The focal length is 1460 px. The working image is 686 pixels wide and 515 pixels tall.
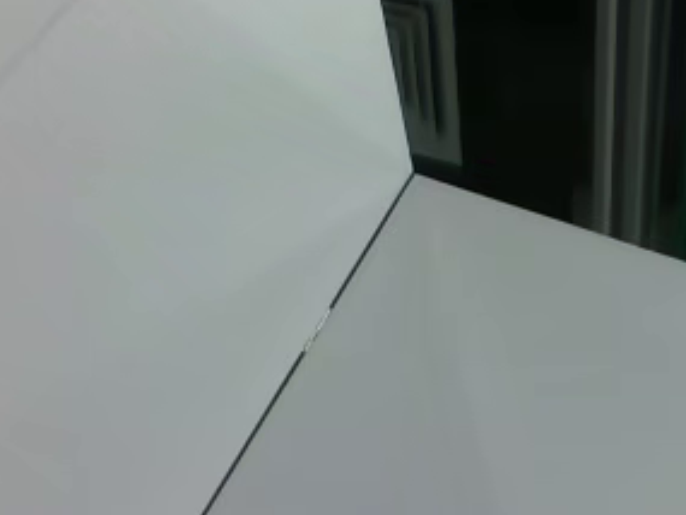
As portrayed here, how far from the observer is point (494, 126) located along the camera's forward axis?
3244 mm

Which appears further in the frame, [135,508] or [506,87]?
[506,87]

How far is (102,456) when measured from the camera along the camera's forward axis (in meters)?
0.868

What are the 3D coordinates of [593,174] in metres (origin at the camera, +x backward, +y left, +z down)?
(-3.196, -0.545, -0.181)

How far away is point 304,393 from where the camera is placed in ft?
3.455

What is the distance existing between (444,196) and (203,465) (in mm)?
323

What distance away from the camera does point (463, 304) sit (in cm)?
110.2

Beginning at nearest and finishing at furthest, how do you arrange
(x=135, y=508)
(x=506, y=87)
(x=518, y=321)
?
(x=135, y=508) → (x=518, y=321) → (x=506, y=87)

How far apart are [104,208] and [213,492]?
266 mm

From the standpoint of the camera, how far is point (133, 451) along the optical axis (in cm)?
89.8

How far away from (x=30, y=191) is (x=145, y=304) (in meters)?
0.140

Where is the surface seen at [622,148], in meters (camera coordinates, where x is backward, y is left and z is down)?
(-3.113, -0.592, -0.232)

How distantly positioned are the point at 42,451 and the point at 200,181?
193 millimetres

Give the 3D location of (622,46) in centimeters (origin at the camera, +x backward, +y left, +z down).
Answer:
(-294.1, -55.7, -42.0)

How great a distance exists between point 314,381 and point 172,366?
168 mm

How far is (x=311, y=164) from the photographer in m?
1.027

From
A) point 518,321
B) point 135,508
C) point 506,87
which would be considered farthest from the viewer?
point 506,87

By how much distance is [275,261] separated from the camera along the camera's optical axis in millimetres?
1008

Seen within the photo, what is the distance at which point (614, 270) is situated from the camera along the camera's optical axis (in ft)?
3.680

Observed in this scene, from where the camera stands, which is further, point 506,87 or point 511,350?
point 506,87

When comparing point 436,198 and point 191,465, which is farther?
point 436,198

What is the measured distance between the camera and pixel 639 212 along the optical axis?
3270 millimetres

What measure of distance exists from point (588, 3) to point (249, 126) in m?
2.073
